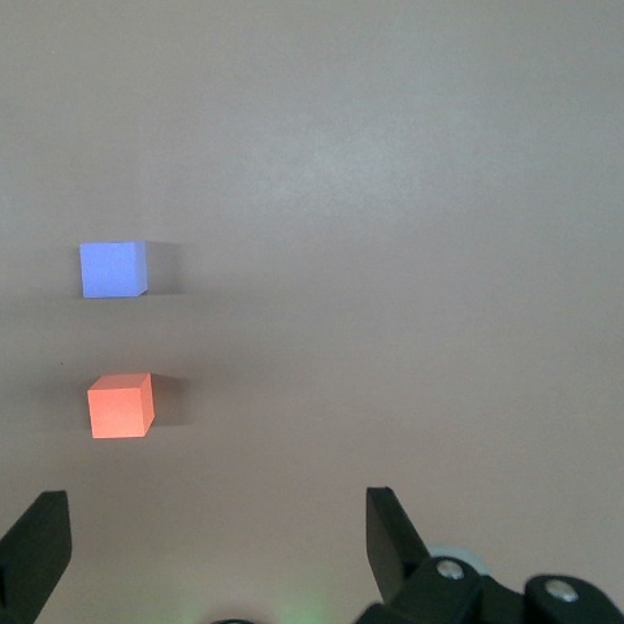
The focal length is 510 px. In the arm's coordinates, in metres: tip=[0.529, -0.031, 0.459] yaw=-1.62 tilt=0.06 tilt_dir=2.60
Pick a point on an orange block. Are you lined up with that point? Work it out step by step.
Orange block: pixel (120, 399)
Spot straight below the gripper: (250, 298)
Offset right in the image: about -0.151 m
Offset up in the image: about -0.109 m
Image right, in the arm's axes = (cos(yaw), sin(yaw)) = (cos(-1.62), sin(-1.62)) = (-0.049, -0.999)
Image up, in the arm's axes = (-sin(yaw), cos(yaw)) = (0.999, -0.049)
Move = offset right * image right + offset up * image up = -0.151 * (-0.049, -0.999) + (-0.109) * (0.999, -0.049) = (-0.101, 0.156) m
Goal = tip + move = (0.529, -0.031) + (-0.101, 0.156) = (0.428, 0.125) m
Length of the move = sqrt((-0.101)^2 + 0.156^2) = 0.186 m
Lined up (within 0.02 m)? 0.186 >= 0.02, so no
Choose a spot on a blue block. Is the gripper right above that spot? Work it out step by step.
Blue block: pixel (113, 267)
Spot straight below the gripper: (250, 298)
Offset right in the image: about -0.148 m
Offset up in the image: about 0.045 m
Image right, in the arm's axes = (cos(yaw), sin(yaw)) = (cos(-1.62), sin(-1.62)) = (-0.049, -0.999)
Image up, in the arm's axes = (-sin(yaw), cos(yaw)) = (0.999, -0.049)
Move = offset right * image right + offset up * image up = -0.148 * (-0.049, -0.999) + 0.045 * (0.999, -0.049) = (0.052, 0.146) m
Goal = tip + move = (0.529, -0.031) + (0.052, 0.146) = (0.581, 0.115) m
Length of the move = sqrt(0.052^2 + 0.146^2) = 0.155 m
Lined up (within 0.02 m)? 0.155 >= 0.02, so no
